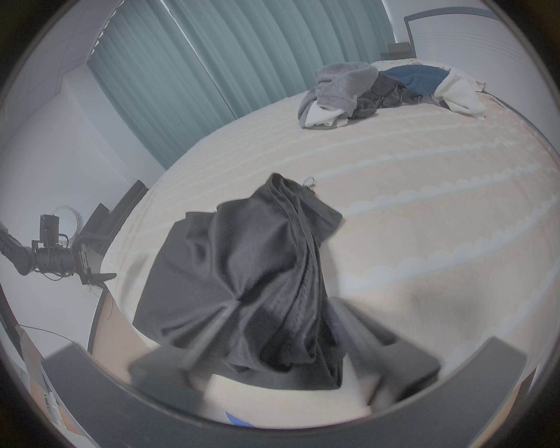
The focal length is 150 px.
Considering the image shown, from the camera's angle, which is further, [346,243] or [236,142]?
[236,142]

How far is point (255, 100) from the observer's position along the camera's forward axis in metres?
1.238

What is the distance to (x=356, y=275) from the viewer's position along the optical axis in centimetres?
11.3

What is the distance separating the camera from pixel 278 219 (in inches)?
7.35

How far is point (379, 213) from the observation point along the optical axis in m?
0.136

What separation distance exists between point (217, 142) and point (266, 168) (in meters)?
0.665

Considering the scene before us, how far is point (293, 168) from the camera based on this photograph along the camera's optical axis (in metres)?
0.247

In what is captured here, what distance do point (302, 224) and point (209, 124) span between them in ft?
6.399

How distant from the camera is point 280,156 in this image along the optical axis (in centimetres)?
29.4

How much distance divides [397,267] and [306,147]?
10.19 inches

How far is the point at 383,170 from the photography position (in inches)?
6.56

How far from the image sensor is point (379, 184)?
15.7 cm

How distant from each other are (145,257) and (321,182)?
428 mm

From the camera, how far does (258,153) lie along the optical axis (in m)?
0.355

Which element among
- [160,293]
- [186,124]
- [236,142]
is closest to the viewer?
[160,293]

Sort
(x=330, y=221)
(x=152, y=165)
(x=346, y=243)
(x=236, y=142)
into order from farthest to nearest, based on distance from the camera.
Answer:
(x=152, y=165)
(x=236, y=142)
(x=330, y=221)
(x=346, y=243)

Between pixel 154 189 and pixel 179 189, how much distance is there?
0.544 metres

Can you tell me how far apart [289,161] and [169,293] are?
1.035ft

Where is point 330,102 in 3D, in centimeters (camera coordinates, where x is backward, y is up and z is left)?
(-25.3, 25.3, -10.5)

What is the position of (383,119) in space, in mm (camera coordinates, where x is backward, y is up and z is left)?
(-248, 228, -225)

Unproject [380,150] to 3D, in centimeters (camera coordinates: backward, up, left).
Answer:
(-19.1, 11.3, -15.5)

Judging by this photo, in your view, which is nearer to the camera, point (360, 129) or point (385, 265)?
point (385, 265)

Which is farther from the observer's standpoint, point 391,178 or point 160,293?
point 160,293
